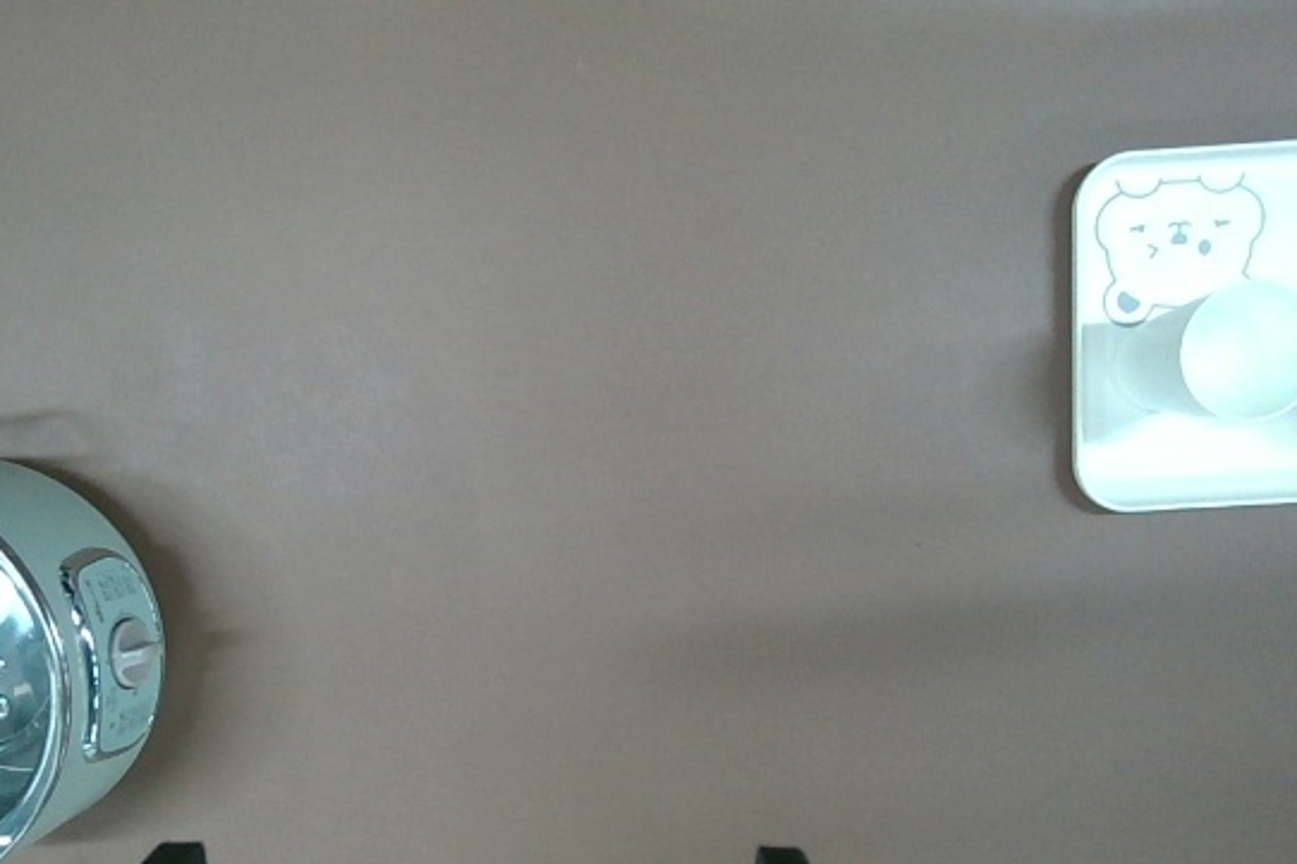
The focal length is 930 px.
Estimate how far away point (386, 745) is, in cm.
62.6
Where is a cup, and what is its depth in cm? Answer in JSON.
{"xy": [1219, 355], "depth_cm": 52.1}
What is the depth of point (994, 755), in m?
0.611
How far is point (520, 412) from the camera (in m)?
0.601
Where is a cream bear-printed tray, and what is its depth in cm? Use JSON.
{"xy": [1178, 226], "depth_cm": 57.4}
